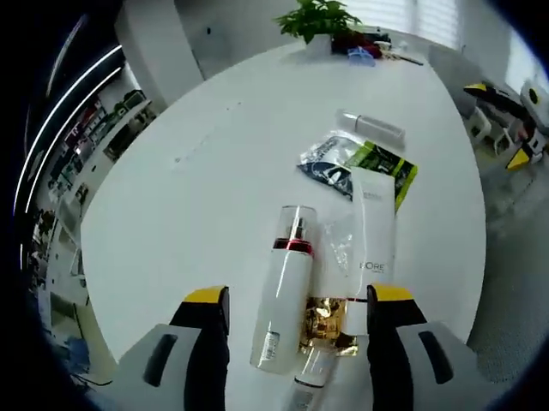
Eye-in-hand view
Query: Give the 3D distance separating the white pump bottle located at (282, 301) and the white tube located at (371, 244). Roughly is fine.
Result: They're about 10 cm apart.
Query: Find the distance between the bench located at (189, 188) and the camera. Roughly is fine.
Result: It's roughly 29 cm from the lens.
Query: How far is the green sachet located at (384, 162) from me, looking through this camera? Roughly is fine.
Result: Close to 24 cm.
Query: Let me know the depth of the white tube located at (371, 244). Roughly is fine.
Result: Roughly 16 cm.
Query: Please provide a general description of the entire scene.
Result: A large white table with a rounded edge stands in a bright indoor room, viewed through a wide-angle lens. Several cosmetic-style bottles, tubes and packets lie on its near half, while a green potted plant and some small items sit at the far end. Shelving with assorted objects is visible to the left, and part of another device with yellow accents appears at the right.
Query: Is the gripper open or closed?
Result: It is open.
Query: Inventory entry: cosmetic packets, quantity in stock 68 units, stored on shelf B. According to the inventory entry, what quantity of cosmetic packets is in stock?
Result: 68 units
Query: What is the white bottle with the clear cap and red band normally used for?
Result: It is normally used for holding and dispensing a liquid product, such as a lotion or another cosmetic.
